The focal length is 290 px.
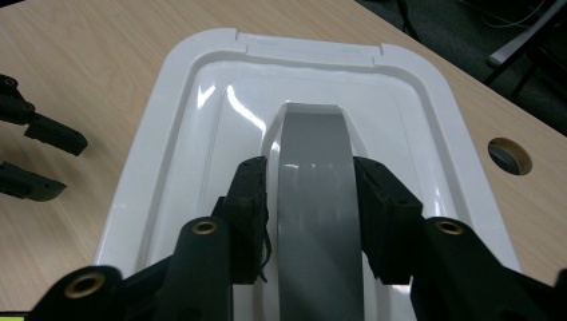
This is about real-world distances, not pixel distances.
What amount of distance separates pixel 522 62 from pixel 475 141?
5.069 ft

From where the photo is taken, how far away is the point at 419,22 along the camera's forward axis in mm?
1576

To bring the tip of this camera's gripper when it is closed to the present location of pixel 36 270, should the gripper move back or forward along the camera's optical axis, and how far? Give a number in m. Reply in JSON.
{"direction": "forward", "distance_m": 0.108}

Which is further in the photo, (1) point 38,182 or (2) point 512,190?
(2) point 512,190

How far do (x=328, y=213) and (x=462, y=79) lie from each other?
387 mm

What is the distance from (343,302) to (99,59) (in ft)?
1.23

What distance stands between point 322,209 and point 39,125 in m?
0.25

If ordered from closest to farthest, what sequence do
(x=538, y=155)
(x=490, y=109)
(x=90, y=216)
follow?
(x=90, y=216)
(x=538, y=155)
(x=490, y=109)

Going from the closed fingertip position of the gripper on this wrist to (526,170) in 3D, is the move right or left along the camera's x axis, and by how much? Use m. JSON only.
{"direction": "right", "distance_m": 0.262}

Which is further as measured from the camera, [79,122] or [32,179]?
[79,122]

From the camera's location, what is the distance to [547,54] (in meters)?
0.82

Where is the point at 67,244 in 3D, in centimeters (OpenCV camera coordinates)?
(-17.3, 6.7, 23.2)

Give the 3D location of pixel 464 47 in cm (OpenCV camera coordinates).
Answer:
(94.5, -58.7, 150.0)

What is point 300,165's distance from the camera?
0.10 meters

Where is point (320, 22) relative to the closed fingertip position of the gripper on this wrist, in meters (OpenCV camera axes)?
(0.044, -0.204, 0.301)

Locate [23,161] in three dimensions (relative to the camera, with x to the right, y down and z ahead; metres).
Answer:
(-0.237, 0.001, 0.263)

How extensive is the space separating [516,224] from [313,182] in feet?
0.97

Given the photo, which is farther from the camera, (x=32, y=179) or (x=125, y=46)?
(x=125, y=46)

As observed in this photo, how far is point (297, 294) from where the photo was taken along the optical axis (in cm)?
8.1

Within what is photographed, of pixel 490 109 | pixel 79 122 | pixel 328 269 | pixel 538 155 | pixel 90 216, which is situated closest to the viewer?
pixel 328 269

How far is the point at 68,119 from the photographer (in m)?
0.29

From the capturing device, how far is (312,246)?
84 millimetres

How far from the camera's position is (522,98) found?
51.30 inches

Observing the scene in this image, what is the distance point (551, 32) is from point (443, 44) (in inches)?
26.25

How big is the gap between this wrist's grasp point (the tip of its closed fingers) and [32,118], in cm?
23.3

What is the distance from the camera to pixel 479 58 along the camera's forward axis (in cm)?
146.9

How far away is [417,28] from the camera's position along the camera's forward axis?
1.55 metres
